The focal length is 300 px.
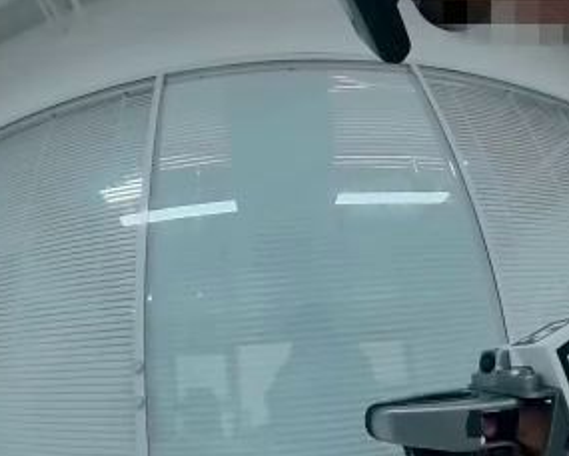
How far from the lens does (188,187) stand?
3.317ft

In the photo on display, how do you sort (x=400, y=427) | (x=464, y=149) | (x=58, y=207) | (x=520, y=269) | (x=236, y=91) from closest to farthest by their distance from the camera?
(x=400, y=427)
(x=520, y=269)
(x=58, y=207)
(x=464, y=149)
(x=236, y=91)

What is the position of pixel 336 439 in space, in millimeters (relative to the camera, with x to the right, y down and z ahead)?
(143, 521, 628)

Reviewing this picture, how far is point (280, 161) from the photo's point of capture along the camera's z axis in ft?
3.49

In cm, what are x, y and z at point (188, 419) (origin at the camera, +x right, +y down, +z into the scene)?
(-25.2, 48.1, 64.3)

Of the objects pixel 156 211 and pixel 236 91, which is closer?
pixel 156 211

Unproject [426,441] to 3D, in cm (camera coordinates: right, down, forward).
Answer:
(9.8, 13.2, 15.4)

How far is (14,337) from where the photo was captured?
74.8 centimetres

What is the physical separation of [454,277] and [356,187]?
0.42 meters

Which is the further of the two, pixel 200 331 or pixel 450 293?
pixel 450 293

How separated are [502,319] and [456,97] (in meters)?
1.01

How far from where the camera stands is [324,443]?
0.62m

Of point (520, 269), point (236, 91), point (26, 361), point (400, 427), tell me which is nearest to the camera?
point (400, 427)

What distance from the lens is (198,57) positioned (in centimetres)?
136.9

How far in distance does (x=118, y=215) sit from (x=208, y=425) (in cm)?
74.5

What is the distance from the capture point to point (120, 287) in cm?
83.4

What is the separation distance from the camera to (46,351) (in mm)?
728

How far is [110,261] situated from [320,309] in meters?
0.67

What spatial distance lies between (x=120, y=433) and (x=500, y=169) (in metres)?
1.61

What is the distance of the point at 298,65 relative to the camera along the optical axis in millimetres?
1355

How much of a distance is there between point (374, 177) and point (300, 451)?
0.88 m

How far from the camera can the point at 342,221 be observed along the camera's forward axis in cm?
94.9

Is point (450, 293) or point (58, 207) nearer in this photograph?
point (450, 293)
